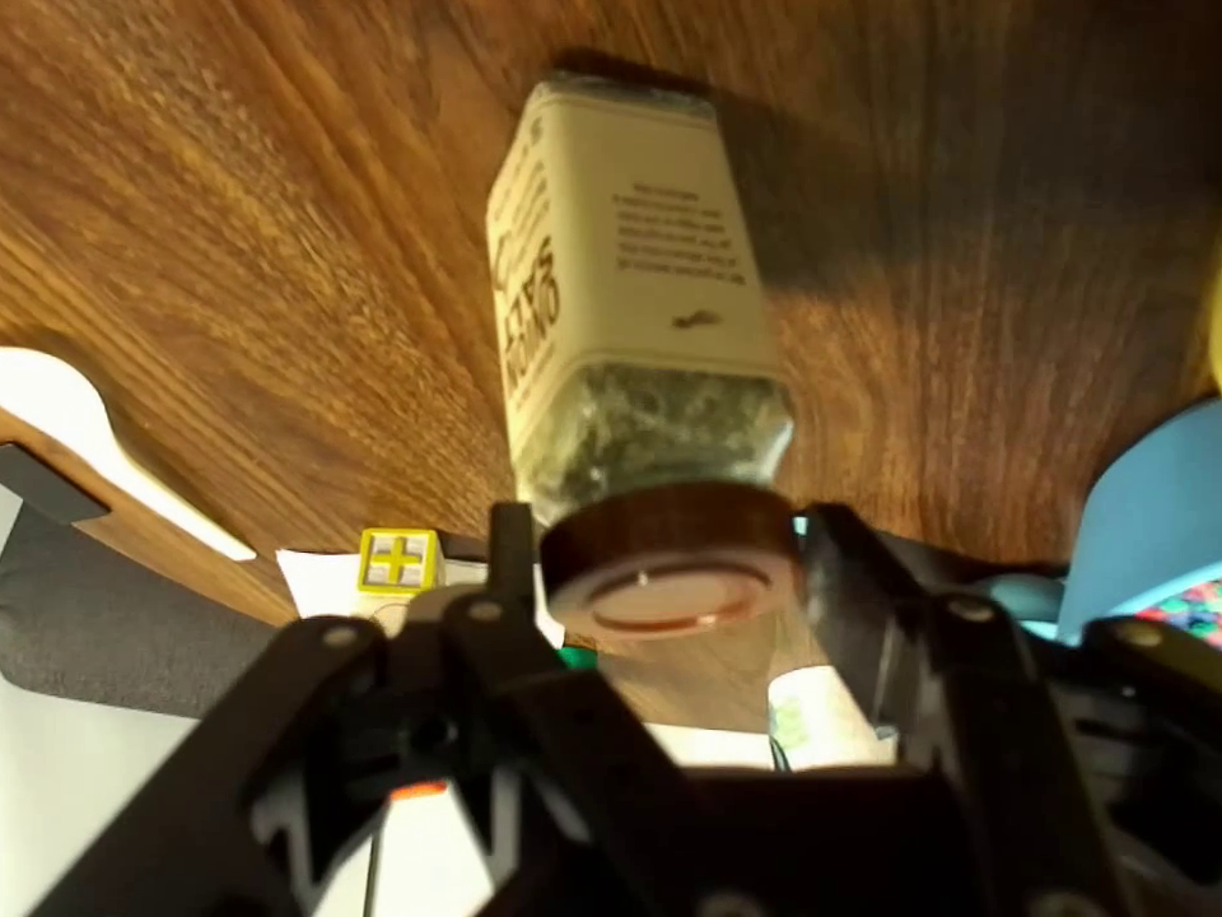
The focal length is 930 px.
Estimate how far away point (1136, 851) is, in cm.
11.0
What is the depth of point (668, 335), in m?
0.160
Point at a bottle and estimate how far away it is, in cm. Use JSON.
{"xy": [647, 403], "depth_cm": 15.4}
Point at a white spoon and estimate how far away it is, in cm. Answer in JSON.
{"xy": [24, 380], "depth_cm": 28.5}
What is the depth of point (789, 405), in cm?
16.4
